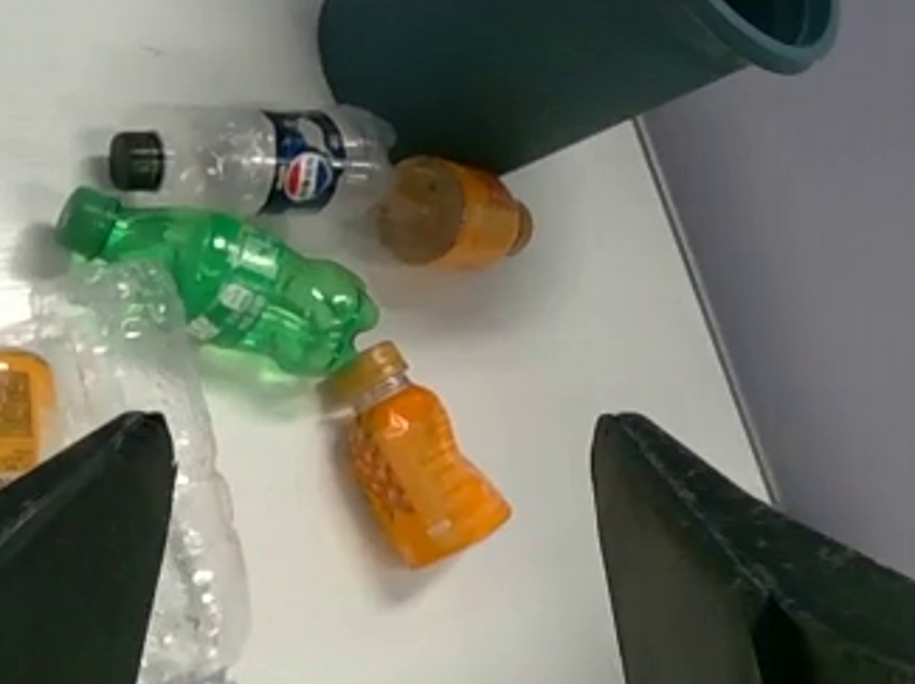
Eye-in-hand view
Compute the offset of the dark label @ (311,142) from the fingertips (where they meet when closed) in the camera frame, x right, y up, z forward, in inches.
-2.0, 4.1, 16.5

